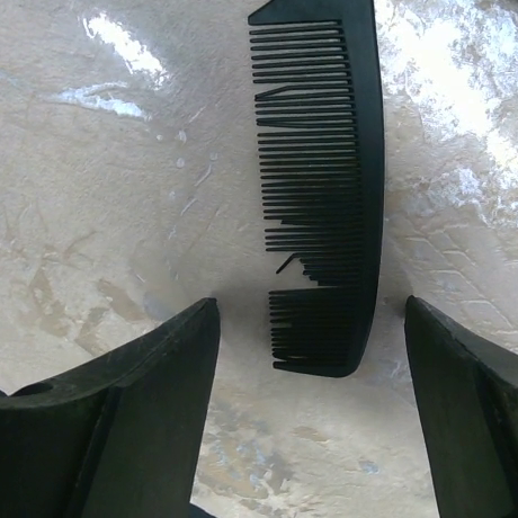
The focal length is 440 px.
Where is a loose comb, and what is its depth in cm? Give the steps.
Pixel: (323, 169)
Opposite edges: (261, 181), (384, 172)
Size in pixels = sqrt((384 - 261)^2 + (181 - 172)^2) = 123 px
Actual size ≈ 3.7 cm
Distance = focal length * actual size / size in pixels = 440 * 3.7 / 123 = 13.2 cm
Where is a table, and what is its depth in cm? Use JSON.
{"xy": [82, 203], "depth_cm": 13.6}
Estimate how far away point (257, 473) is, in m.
0.187
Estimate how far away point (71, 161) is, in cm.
13.1
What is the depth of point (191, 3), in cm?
11.3
